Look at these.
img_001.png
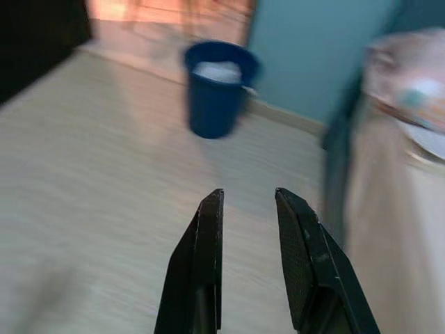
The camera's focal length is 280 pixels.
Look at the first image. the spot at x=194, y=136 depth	113.4cm
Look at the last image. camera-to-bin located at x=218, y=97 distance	95.2cm
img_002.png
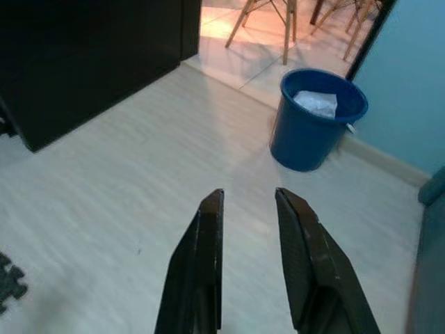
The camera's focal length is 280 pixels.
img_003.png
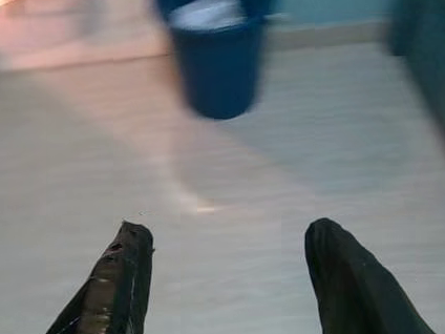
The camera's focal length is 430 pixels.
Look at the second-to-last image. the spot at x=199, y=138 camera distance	110.5cm
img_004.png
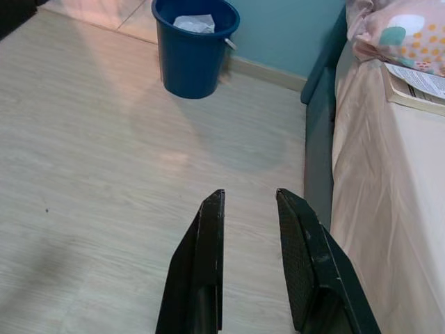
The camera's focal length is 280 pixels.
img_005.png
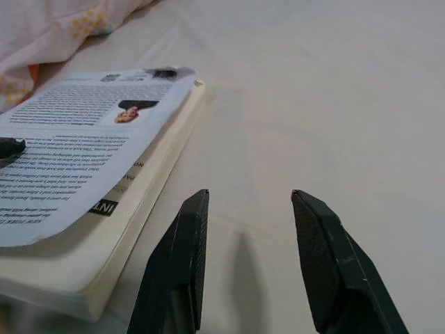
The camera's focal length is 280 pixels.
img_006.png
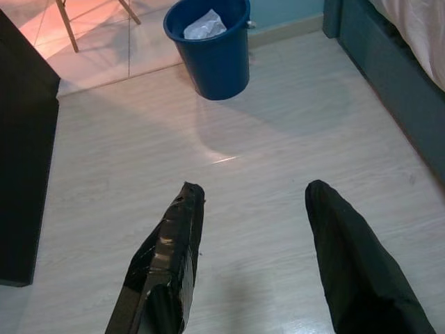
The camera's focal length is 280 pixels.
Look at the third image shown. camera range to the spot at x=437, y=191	96.2cm
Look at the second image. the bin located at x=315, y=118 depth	82.9cm
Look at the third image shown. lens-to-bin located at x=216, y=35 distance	90.4cm
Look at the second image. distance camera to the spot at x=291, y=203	9.2cm
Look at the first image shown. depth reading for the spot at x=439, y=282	37.4cm
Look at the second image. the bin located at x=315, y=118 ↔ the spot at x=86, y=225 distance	74.0cm
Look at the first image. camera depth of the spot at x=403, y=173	53.6cm
